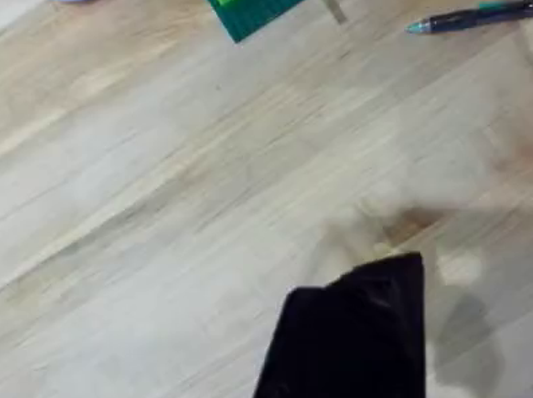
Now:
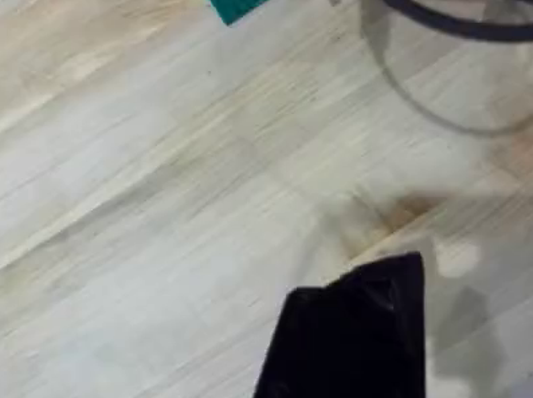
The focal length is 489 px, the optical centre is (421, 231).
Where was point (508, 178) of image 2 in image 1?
[511, 192]
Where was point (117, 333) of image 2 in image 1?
[124, 344]
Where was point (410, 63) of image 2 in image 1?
[414, 80]
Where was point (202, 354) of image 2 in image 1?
[208, 366]
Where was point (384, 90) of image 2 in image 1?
[389, 106]
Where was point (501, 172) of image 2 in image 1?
[504, 185]
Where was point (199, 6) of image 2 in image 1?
[209, 24]
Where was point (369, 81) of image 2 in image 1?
[374, 97]
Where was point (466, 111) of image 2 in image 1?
[469, 126]
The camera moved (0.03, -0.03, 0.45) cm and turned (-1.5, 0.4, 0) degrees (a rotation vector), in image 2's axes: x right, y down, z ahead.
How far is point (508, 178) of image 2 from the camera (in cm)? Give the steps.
Match in image 1: (511, 192)
Lens distortion: small
Without the rotation = (511, 192) rotated by (1.5, -0.4, 0) degrees = (508, 179)
Shift in y = 179 − 178 = 1 px, too small to triangulate
Estimated depth ≈ 35.7 cm
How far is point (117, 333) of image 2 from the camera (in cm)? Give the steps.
Match in image 1: (124, 344)
Lens distortion: small
Without the rotation = (124, 344) rotated by (1.5, -0.4, 0) degrees = (121, 331)
Shift in x = 121 − 117 = 4 px, too small to triangulate
Estimated depth ≈ 36.6 cm
